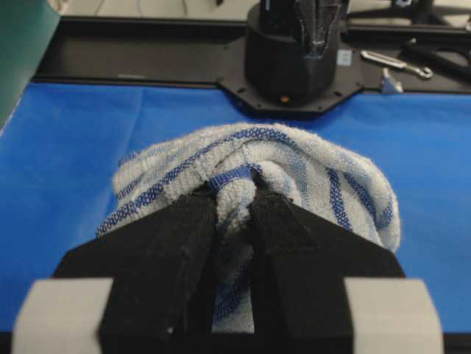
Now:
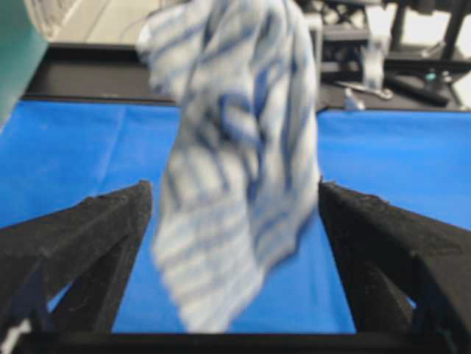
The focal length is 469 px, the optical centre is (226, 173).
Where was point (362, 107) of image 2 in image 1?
[400, 89]
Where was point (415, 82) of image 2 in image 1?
[457, 59]
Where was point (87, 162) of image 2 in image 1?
[103, 153]
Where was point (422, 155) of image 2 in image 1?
[467, 146]
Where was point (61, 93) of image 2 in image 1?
[74, 73]
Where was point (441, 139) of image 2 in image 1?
out of view
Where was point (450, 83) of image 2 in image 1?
out of view
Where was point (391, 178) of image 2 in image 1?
[434, 173]
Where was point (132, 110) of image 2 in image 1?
[150, 93]
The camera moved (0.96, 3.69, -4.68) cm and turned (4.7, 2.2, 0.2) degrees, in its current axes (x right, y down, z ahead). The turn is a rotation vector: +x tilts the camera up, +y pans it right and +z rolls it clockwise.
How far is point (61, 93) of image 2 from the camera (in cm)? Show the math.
Same point in image 1: (74, 73)
Lens distortion: small
With the camera's turn undone = (74, 73) rotated by (-4.7, -2.2, -0.2) degrees = (56, 112)
Shift in y = 112 - 93 = 19 px
Pixels from centre = 112 - 173 = -61 px
Depth = (focal length * move down - pixels from centre * move ahead) / shift = (469 * 3.69 - (-61) * (-4.68)) / 19 = (1730.61 - 285.48) / 19 = 1445.13 / 19 = 76.1 cm
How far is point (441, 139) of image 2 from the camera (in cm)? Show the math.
Same point in image 1: out of view, so can't triangulate
Depth by eye ≈ 66.1 cm
